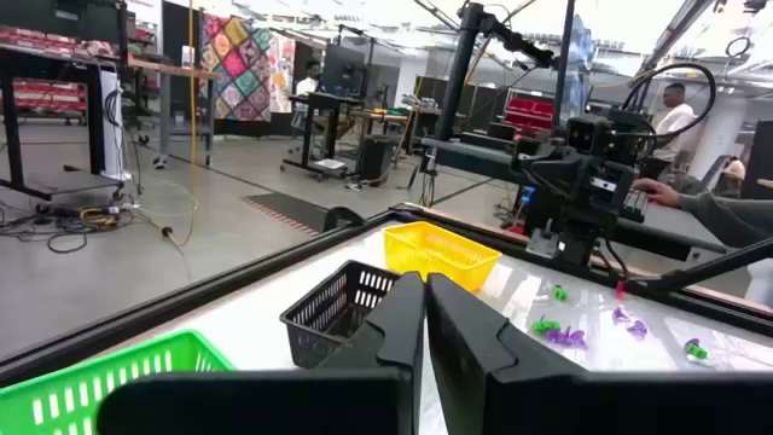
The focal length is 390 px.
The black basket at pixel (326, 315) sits 31.9 centimetres from the gripper's fingertips.
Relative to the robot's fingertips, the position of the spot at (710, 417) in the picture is lower.
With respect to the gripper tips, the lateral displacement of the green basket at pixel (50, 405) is 20.9 centimetres to the left.
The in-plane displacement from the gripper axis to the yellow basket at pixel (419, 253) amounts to 2.9 centimetres to the right and 16.9 centimetres down.
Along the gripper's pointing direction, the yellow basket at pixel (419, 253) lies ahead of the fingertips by 39.4 centimetres.
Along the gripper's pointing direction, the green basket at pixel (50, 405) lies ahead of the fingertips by 7.9 centimetres.
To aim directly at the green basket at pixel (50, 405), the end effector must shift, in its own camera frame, down.
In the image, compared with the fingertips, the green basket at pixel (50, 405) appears lower.
